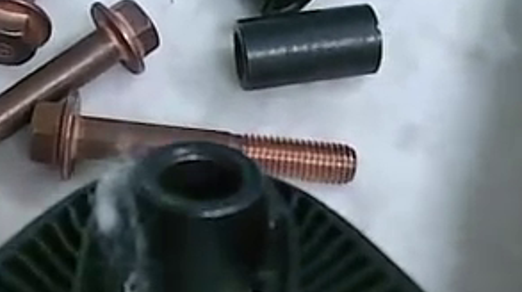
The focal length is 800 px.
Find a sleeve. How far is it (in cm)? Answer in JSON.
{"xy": [189, 269], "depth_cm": 11.8}
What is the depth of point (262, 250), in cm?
12.3
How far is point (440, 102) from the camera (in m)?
0.21
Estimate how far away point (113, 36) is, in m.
0.20
